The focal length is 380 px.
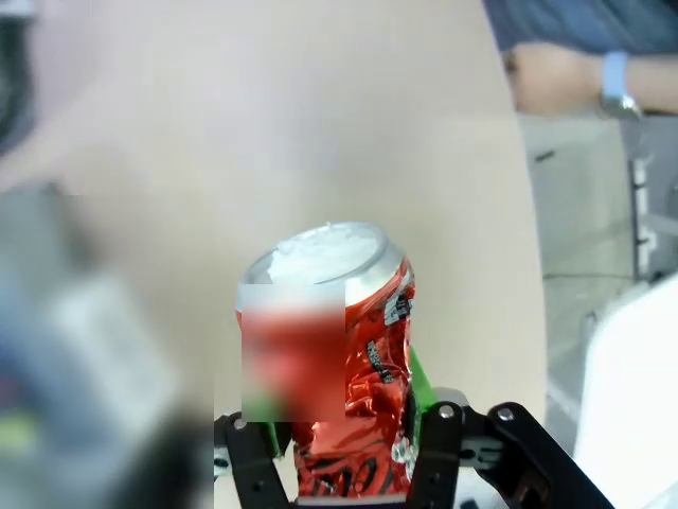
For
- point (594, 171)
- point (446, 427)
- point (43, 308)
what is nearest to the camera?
point (446, 427)

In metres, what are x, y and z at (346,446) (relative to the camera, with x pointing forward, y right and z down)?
(0.111, 0.002, 0.057)

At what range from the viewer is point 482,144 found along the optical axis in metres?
0.26

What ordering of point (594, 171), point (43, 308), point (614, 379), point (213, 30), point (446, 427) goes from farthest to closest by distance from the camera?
point (594, 171)
point (614, 379)
point (43, 308)
point (213, 30)
point (446, 427)

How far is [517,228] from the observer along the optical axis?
0.924 ft

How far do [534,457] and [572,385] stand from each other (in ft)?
5.93

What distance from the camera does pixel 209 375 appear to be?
0.941 feet

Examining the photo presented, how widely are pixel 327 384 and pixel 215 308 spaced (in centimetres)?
18.5

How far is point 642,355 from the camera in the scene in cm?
35.5

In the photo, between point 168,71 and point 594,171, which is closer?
point 168,71

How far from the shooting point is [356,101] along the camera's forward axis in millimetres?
242

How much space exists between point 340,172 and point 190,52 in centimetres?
13.3

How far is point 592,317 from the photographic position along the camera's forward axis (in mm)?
1394

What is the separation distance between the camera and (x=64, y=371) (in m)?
0.26

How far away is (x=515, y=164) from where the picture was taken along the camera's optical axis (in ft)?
0.88

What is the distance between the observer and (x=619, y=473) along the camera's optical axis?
16.60 inches

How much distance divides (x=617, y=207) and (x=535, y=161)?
0.47 metres

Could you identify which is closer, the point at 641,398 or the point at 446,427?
the point at 446,427

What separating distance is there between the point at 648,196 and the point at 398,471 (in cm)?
175.8

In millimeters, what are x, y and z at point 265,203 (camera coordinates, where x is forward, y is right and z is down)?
(255, -50, -40)

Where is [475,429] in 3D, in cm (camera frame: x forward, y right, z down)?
(9.8, 3.8, 4.7)

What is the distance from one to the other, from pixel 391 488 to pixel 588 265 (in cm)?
156.1

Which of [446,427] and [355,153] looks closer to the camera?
[446,427]
